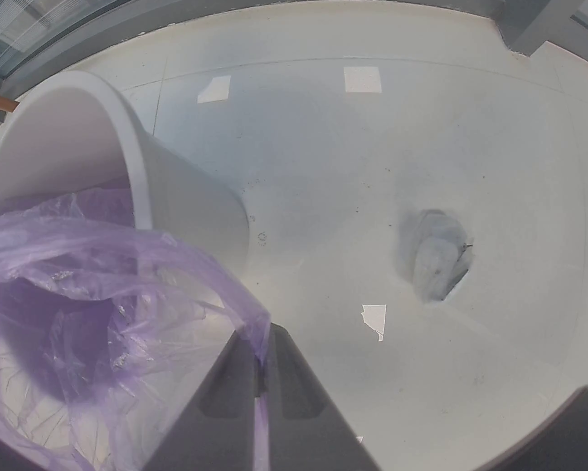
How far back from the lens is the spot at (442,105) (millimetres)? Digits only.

279

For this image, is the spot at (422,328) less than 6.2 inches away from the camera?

no

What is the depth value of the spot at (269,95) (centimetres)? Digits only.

29.6

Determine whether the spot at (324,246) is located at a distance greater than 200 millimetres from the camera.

yes

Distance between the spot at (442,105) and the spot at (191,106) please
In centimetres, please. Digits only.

37.7

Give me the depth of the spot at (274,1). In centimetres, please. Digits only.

27.6

